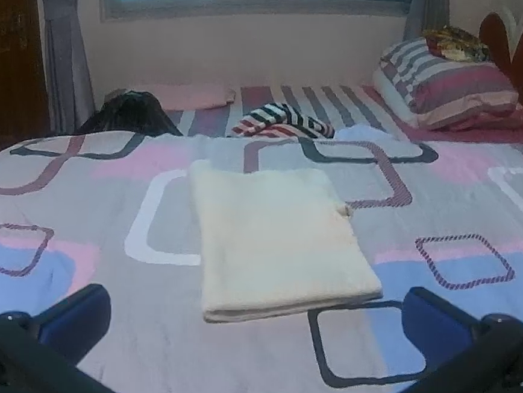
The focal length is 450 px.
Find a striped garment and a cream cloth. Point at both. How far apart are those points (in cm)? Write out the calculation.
Striped garment: pixel (281, 123), depth ~ 126.6 cm
Cream cloth: pixel (276, 238), depth ~ 48.1 cm
Difference in the image plane ~ 23.0 cm
Depth difference = 126.6 - 48.1 = 78.5 cm
Distance = sqrt(difference in the image plane**2 + depth difference**2) = sqrt(23.0**2 + 78.5**2) = 81.8 cm
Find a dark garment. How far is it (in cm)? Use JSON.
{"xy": [131, 115], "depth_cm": 115.3}
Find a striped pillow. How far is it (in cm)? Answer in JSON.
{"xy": [450, 88], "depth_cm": 161.6}
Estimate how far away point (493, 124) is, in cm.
161.0
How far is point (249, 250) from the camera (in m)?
0.462
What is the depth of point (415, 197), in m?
0.628
